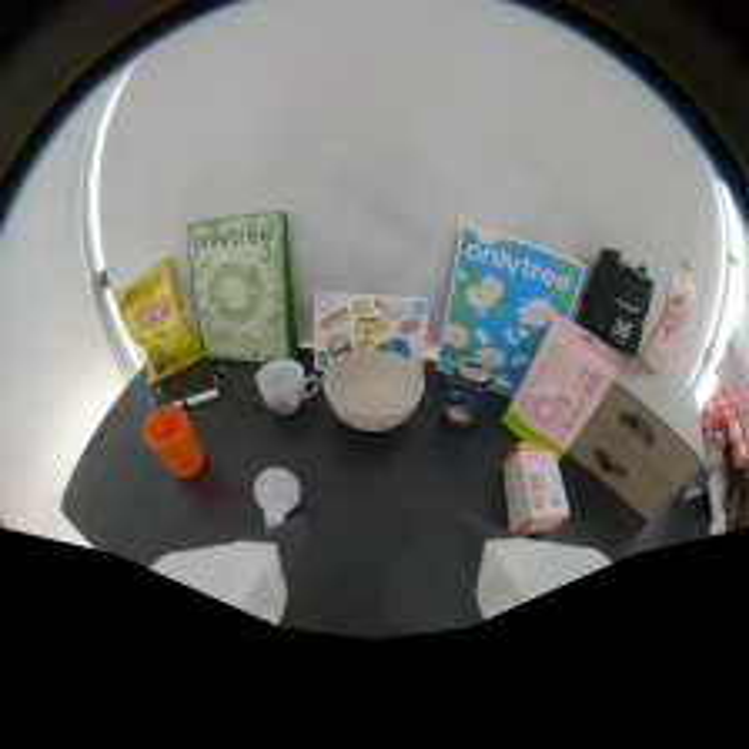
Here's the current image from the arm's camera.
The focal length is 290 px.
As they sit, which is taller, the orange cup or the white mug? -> orange cup
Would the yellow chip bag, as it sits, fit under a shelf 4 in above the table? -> no
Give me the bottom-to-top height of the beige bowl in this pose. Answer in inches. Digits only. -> 2.9
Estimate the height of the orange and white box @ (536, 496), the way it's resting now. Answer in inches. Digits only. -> 2.4
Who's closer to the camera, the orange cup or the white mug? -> orange cup
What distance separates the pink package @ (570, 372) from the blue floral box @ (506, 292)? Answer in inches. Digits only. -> 6.3
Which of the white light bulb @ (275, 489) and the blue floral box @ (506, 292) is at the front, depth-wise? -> white light bulb
